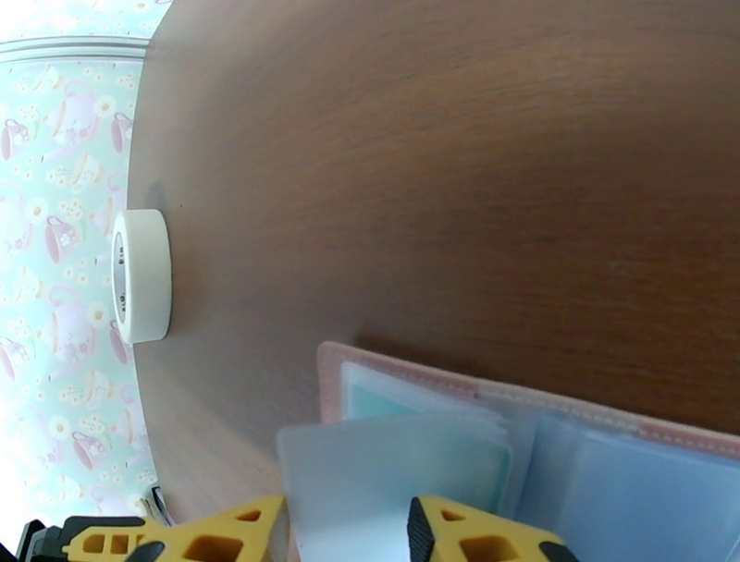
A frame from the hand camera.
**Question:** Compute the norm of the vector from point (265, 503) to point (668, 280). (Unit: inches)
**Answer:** approximately 3.9 in

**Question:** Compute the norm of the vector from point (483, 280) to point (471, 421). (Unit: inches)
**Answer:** approximately 1.4 in

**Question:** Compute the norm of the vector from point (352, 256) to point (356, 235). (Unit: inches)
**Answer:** approximately 0.3 in

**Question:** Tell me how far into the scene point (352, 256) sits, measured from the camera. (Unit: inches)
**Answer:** approximately 5.0 in

